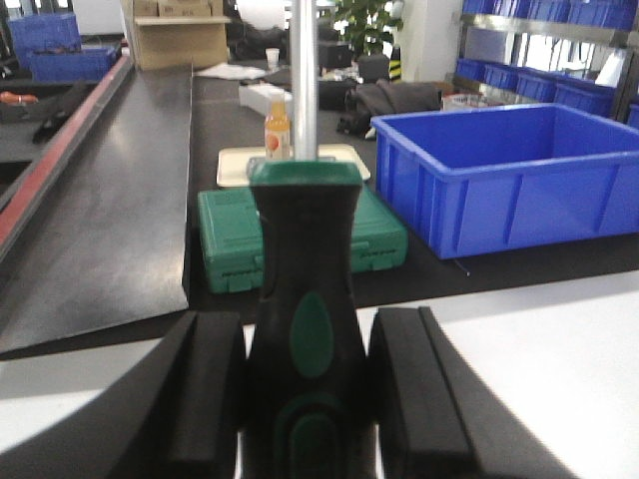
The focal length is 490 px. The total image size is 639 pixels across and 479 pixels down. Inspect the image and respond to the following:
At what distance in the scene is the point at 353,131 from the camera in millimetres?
1516

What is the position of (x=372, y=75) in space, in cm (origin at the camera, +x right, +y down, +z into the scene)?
(26.1, -59.5, 204.9)

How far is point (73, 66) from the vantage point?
2.603 m

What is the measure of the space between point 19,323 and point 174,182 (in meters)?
0.483

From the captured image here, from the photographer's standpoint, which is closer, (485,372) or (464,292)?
(485,372)

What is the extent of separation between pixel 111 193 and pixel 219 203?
1.036 ft

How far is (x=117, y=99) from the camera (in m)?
1.834

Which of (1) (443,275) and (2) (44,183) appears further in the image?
(2) (44,183)

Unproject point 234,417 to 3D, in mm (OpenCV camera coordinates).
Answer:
(-15, 39, 97)

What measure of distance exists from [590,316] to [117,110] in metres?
1.536

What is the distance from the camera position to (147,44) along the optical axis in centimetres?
232.2

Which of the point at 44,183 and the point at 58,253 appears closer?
the point at 58,253

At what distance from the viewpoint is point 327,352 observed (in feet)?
0.337

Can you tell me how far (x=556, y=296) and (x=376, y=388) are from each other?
0.834m

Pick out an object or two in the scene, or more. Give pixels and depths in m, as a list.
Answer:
- screwdriver [305,230]: 0.105 m

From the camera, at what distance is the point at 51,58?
2.580 m

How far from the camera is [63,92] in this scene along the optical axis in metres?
2.310

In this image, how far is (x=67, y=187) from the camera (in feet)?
3.647
